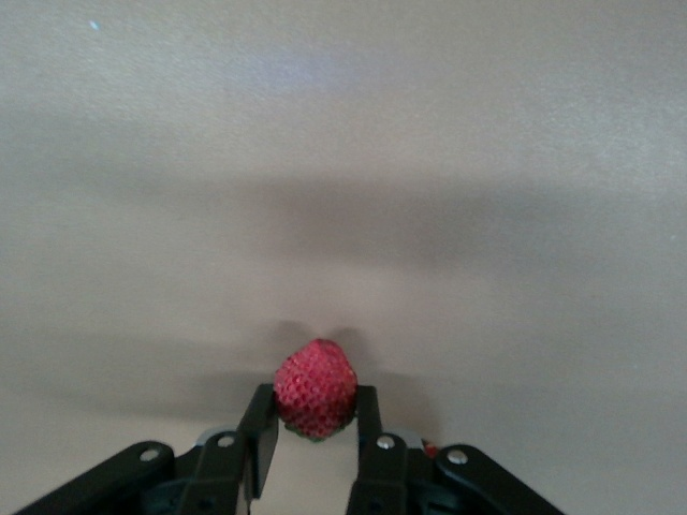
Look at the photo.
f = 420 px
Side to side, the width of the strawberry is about 1.2 inches.
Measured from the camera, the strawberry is 5.7 inches away.
